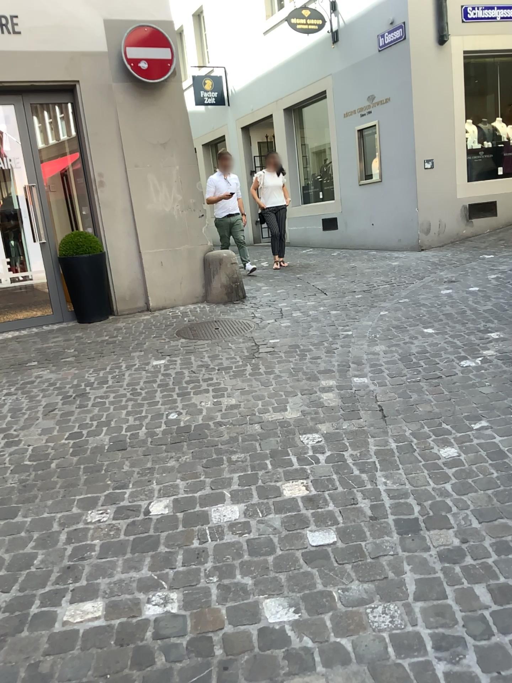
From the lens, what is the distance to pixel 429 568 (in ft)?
6.08

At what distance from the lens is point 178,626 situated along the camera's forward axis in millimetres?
1710

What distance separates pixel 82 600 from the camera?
1.86 m

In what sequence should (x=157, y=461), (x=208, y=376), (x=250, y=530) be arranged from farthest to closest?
1. (x=208, y=376)
2. (x=157, y=461)
3. (x=250, y=530)

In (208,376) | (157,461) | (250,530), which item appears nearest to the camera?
(250,530)

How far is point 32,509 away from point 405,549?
1538 millimetres

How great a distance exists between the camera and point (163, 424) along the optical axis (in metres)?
3.14

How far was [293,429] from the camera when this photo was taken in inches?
116

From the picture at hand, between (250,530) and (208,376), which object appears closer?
(250,530)

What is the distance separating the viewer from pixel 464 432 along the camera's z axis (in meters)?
2.72

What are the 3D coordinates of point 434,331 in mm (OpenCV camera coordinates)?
(1329, -65, 4250)

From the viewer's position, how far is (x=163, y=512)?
7.59ft

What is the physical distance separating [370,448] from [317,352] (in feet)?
4.85

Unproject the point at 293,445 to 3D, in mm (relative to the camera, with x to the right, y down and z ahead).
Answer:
(177, 517, 2773)

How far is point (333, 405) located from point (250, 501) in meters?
1.00

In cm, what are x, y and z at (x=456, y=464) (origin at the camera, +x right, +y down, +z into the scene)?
(86, 54, 244)

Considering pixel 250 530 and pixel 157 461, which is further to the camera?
pixel 157 461

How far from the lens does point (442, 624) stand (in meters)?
1.63

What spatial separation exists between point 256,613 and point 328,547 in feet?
1.28

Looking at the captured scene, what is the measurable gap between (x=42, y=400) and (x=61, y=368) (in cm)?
66

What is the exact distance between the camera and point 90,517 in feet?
7.60

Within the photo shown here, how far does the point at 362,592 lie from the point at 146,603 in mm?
688
